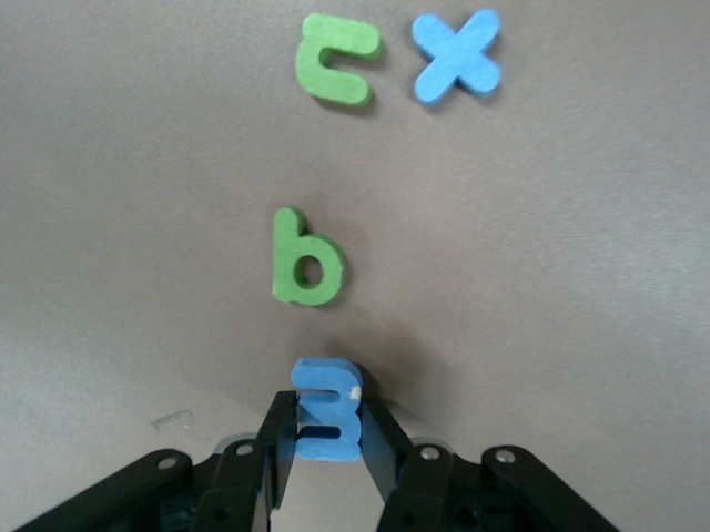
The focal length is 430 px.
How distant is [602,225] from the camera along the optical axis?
134mm

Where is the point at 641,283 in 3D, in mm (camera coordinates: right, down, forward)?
(90, 4, 135)

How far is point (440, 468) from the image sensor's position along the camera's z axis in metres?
0.10

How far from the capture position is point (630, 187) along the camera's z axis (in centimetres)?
13.0

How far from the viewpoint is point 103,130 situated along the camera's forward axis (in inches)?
6.07

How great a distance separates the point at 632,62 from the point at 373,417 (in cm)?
13.2

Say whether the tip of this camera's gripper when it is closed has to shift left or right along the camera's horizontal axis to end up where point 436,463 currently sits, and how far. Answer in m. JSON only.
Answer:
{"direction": "right", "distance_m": 0.030}

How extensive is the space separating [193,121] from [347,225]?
0.212 feet

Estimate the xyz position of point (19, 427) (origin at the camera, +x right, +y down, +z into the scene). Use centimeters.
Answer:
(-15.2, 7.0, 19.1)

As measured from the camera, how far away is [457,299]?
146mm

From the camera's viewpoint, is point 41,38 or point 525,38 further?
point 41,38

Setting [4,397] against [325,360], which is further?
[4,397]

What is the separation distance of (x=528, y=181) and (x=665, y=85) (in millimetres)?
45

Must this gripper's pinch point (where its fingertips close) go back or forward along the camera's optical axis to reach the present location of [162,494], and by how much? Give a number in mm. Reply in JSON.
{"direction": "back", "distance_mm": 62}

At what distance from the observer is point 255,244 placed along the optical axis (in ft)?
0.51

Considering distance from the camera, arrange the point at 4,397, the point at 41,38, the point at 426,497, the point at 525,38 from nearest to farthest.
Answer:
the point at 426,497
the point at 525,38
the point at 41,38
the point at 4,397

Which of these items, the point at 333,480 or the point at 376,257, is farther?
the point at 333,480

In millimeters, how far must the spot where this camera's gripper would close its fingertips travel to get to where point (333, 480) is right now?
22

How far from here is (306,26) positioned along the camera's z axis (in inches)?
5.06

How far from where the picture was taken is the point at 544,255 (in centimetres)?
13.9

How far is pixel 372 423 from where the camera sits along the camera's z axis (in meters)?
0.14

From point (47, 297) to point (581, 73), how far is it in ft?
0.69

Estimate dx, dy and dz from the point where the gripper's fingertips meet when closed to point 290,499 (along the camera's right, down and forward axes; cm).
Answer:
(-1.8, 3.2, 1.1)

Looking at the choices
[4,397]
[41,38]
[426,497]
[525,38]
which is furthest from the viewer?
[4,397]

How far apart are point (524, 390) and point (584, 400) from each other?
0.066ft

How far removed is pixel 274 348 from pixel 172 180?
72mm

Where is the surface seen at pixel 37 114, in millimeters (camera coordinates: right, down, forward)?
(-119, -58, 157)
